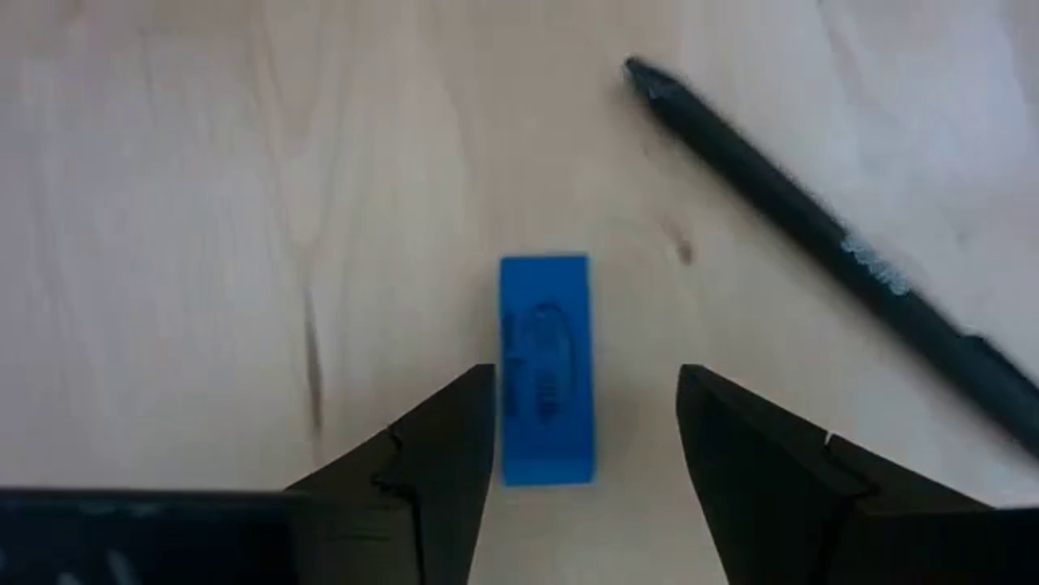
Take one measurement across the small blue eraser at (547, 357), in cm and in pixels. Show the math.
Real size ~ 4.9 cm
Edges: (546, 257), (549, 482)
Size in the image = sqrt((549 - 546)**2 + (482 - 257)**2) = 225 px
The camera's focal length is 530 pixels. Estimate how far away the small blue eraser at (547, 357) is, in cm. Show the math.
Depth = focal length * real size / size in the image = 530 * 4.9 / 225 = 11.5 cm
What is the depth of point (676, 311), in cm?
12.6
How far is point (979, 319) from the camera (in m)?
0.133
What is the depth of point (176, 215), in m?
0.117
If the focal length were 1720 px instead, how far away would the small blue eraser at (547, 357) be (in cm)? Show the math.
Depth = focal length * real size / size in the image = 1720 * 4.9 / 225 = 37.5 cm
